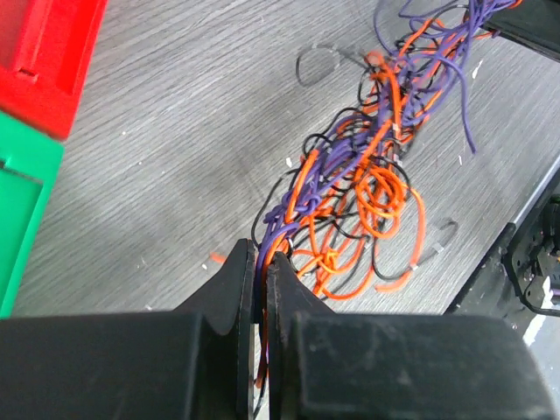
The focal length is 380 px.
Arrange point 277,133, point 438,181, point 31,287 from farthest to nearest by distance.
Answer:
point 438,181, point 277,133, point 31,287

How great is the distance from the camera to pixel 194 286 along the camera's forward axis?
0.653 feet

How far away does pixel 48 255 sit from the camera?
0.161 m

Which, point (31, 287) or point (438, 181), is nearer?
point (31, 287)

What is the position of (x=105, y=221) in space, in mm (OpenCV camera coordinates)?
(-81, 5, 173)

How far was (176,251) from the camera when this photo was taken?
19.3cm

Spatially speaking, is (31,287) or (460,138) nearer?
(31,287)

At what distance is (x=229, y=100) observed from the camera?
0.687ft

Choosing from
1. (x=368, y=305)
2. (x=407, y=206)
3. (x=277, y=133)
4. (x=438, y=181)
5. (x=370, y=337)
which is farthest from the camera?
(x=438, y=181)

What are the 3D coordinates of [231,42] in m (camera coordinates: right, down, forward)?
(-0.027, -0.093, 0.209)

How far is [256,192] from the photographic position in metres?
0.220

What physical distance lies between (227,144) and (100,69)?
0.072 meters

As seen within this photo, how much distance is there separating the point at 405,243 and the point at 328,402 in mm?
280

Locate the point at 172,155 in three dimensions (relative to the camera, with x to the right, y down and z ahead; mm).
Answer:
(-55, -28, 191)

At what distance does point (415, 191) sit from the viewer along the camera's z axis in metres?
0.301

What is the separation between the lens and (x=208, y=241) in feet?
0.667

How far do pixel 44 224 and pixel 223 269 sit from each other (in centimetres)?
10.0

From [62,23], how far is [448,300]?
0.332 meters

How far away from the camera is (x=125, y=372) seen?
0.117ft

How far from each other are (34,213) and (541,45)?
0.271 m

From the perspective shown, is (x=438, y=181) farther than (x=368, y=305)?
Yes

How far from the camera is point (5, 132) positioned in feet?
0.362

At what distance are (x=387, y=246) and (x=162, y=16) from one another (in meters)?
0.211
